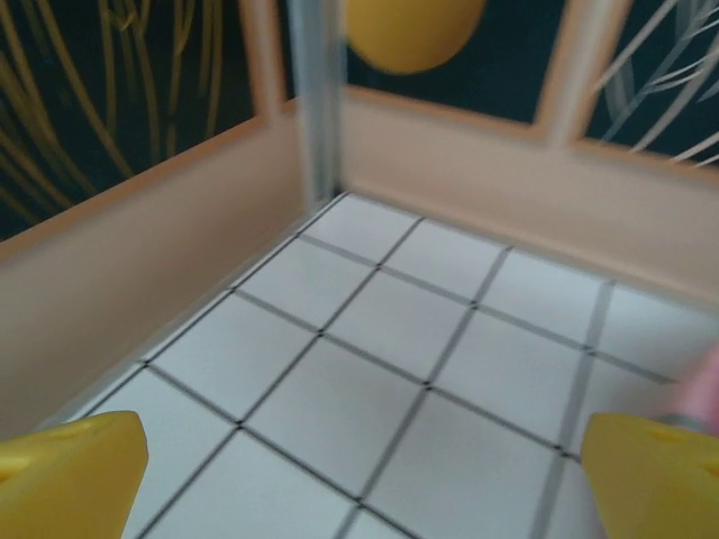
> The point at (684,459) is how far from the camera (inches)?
about 2.8 in
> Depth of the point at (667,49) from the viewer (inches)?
about 13.3 in
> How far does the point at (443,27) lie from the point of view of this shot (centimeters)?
about 41.4 cm
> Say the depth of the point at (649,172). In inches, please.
about 15.3 in
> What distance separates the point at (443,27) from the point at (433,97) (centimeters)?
about 6.5 cm
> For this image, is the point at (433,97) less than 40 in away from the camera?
yes
